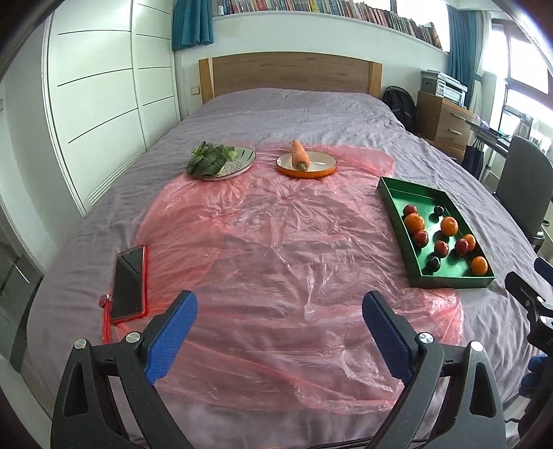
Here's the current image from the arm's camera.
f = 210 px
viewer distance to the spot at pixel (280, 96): 1247 mm
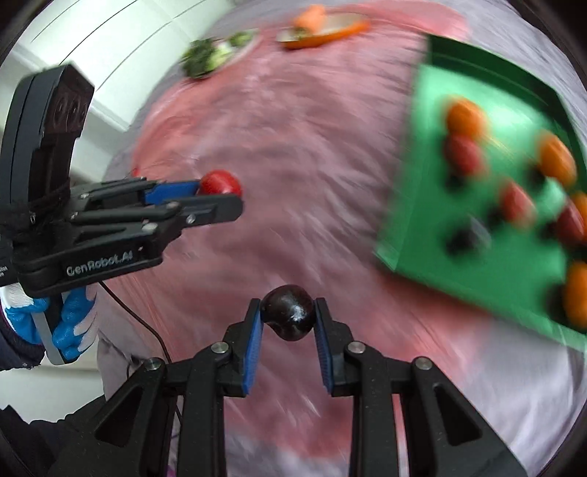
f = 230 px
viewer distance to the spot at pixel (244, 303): 172 mm
